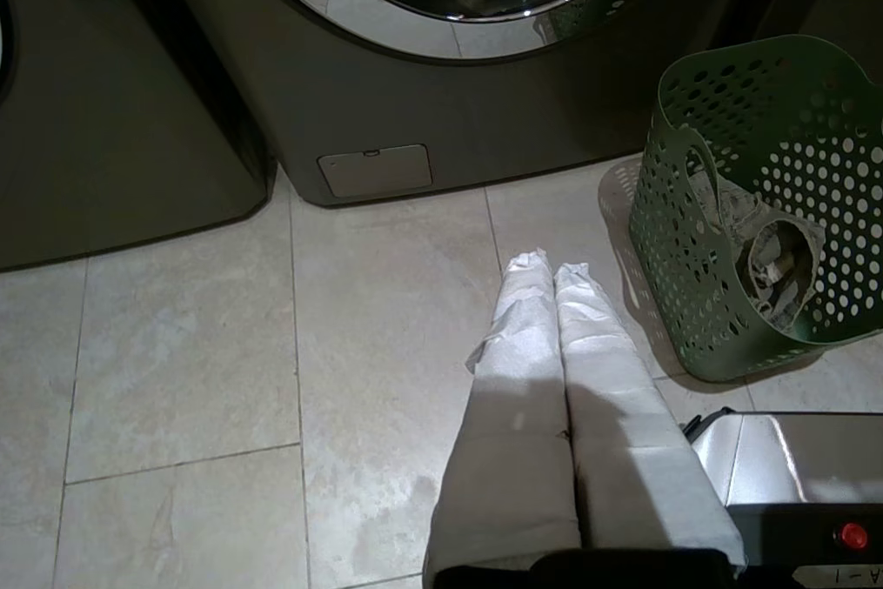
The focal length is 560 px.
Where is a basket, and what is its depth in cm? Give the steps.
Location: (805, 203)
Opposite edges: (747, 43), (843, 344)
Size in pixels = sqrt((843 - 747)^2 + (344 - 43)^2) = 316 px
Real size ≈ 43.6 cm
Distance from the camera = focal length * real size / size in pixels = 560 * 43.6 / 316 = 77.3 cm
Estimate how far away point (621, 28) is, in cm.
72.8
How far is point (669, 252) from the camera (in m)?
0.770
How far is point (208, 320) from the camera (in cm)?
91.2
